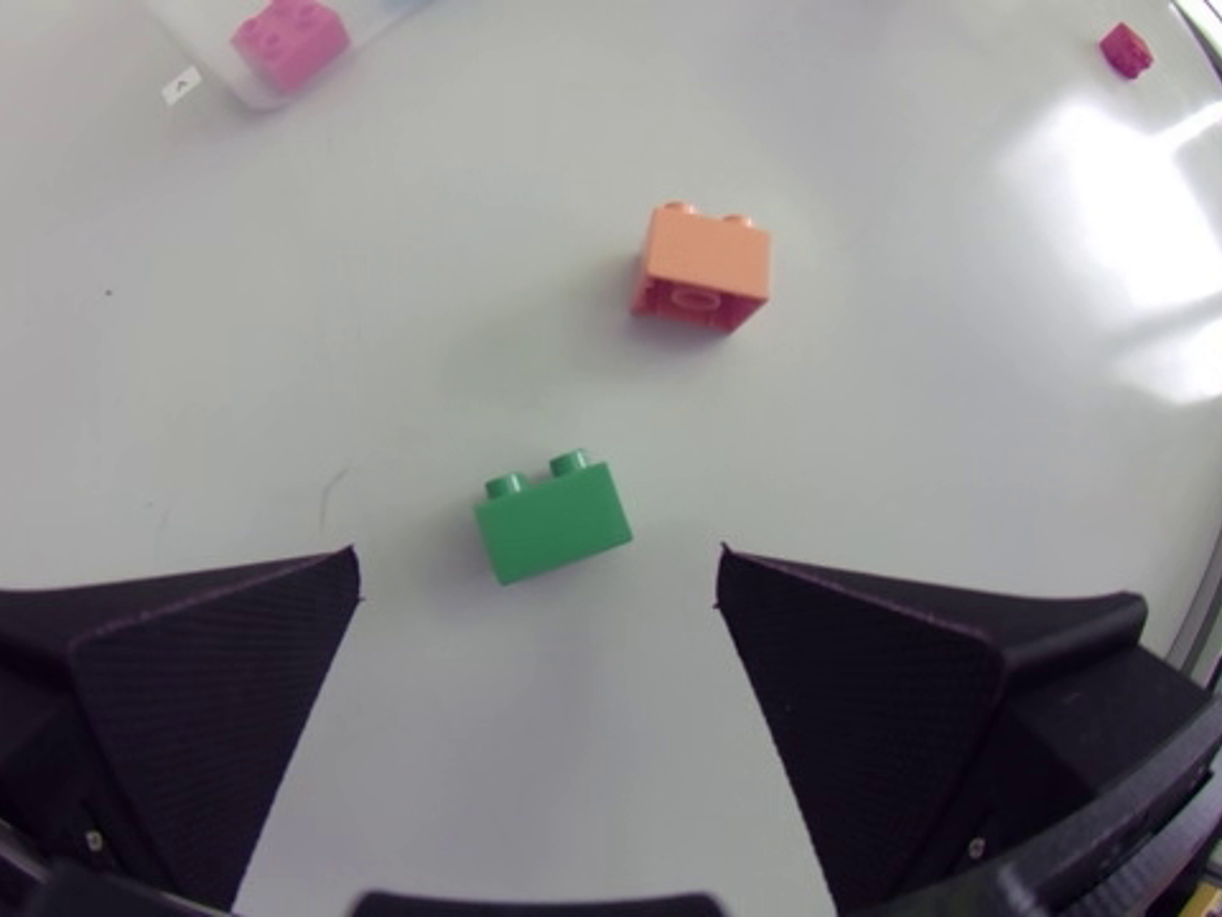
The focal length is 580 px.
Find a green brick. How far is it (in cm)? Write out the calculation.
Position in the image: (558, 518)
Edges: (481, 538), (618, 491)
Apparent span = √((618 − 481)² + (538 − 491)²) = 145 px
Real span ≈ 3.2 cm
Distance = focal length × real span / apparent span = 580 × 3.2 / 145 = 12.8 cm
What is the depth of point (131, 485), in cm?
16.1
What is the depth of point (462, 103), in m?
0.173
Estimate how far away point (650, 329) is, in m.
0.161
